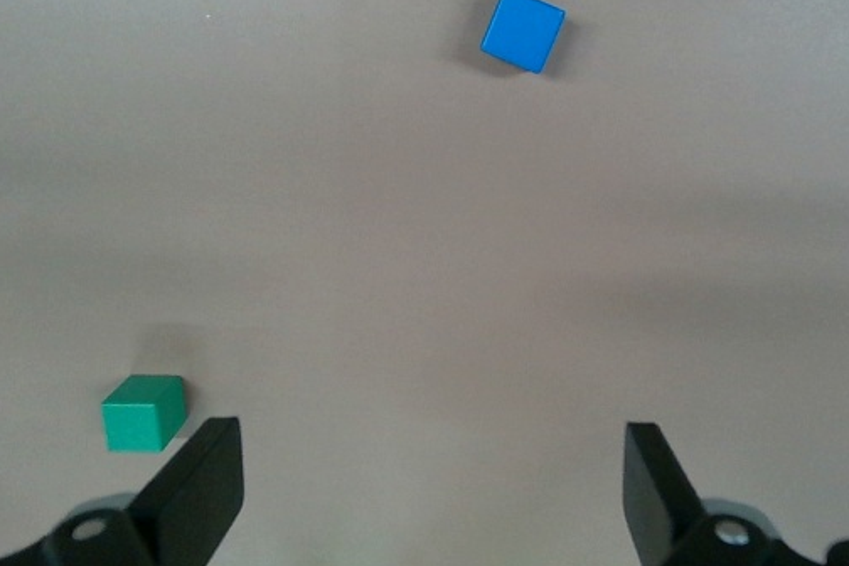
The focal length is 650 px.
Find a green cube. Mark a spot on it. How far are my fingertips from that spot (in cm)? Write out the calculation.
Where the fingertips would meet: pixel (439, 438), depth ≈ 16.4 cm
Green cube: pixel (142, 410), depth ≈ 56.4 cm
Ahead = object depth - fingertip depth = 56.4 - 16.4 = 40.0 cm
Right of the fingertips ≈ -28.6 cm
Down from the fingertips ≈ 12.2 cm
Distance = √(ahead² + right² + down²) = √(40.0² + (-28.6)² + 12.2²) = 50.7 cm
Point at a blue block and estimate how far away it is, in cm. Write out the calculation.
Pixel: (524, 29)
Opposite edges: (491, 17), (554, 45)
Span in the image = √((554 - 491)² + (45 - 17)²) = 69 px
Actual span ≈ 5.1 cm
Distance = focal length · actual span / span in the image = 650 · 5.1 / 69 = 48.0 cm
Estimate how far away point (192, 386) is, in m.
0.61
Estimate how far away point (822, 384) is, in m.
0.61
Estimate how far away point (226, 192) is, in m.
0.56
